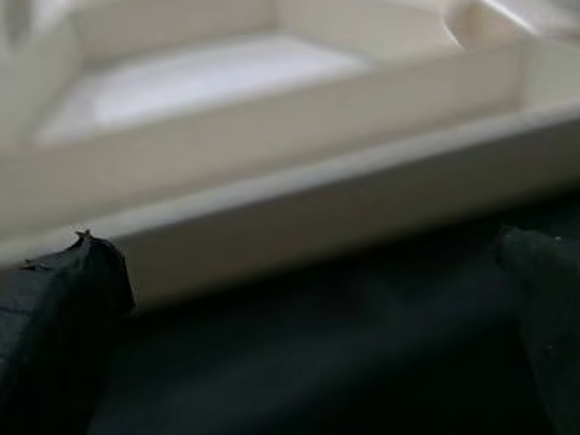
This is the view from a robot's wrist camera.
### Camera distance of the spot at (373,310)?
0.158 m.

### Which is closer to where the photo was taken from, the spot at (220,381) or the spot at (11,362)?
The spot at (11,362).

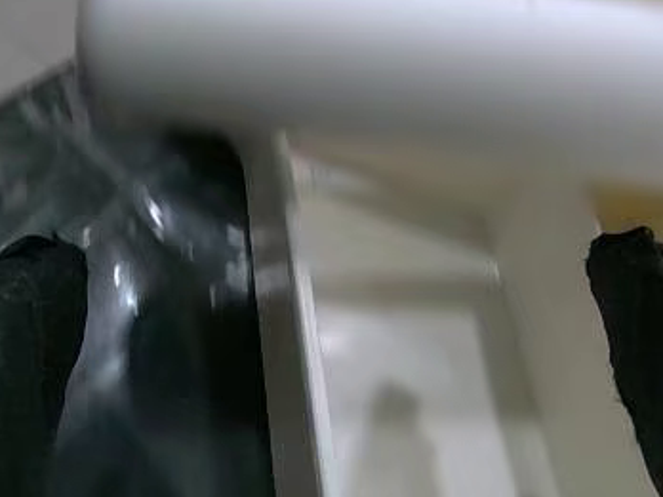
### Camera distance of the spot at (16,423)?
0.079 m.

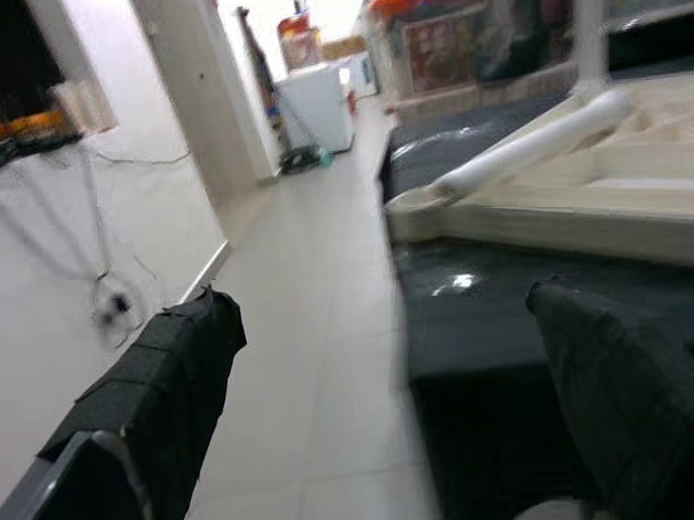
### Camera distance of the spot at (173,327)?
0.081 m.

